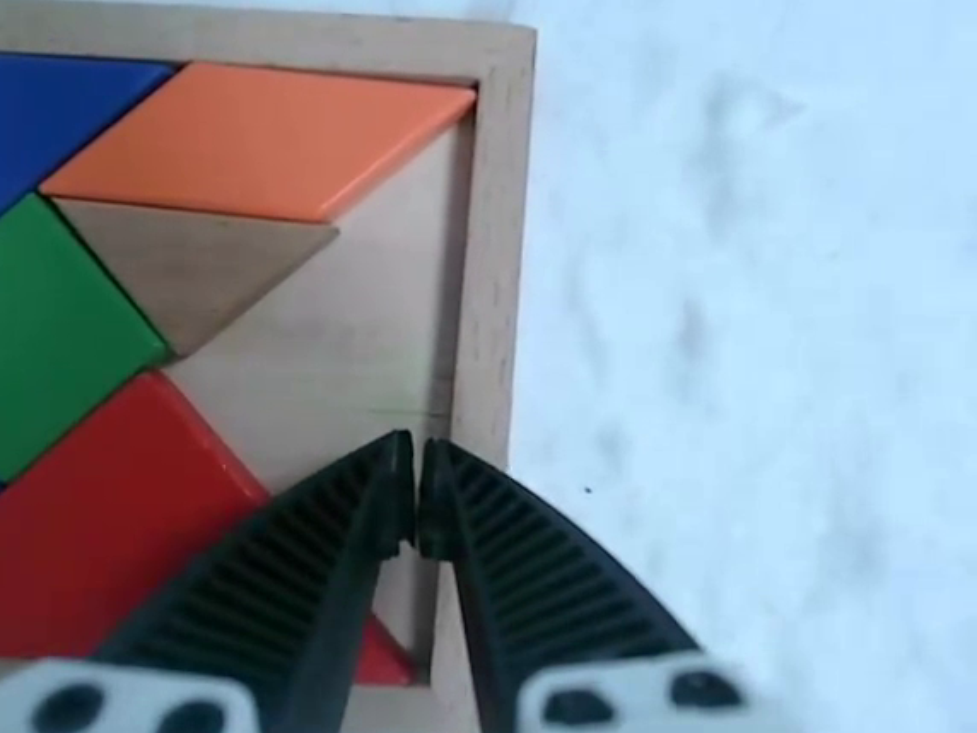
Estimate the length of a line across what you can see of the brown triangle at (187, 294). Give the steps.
Physical span ≈ 2.6 cm
Endpoints: (182, 354), (196, 211)
Span in pixels = sqrt((196 - 182)^2 + (354 - 211)^2) = 144 px
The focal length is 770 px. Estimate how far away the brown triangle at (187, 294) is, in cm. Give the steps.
Depth = focal length * physical span / span in pixels = 770 * 2.6 / 144 = 13.9 cm
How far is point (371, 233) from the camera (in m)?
0.142
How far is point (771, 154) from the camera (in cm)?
14.7
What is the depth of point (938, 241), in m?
0.147
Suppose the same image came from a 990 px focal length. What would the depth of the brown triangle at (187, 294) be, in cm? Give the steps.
Depth = focal length * physical span / span in pixels = 990 * 2.6 / 144 = 17.9 cm
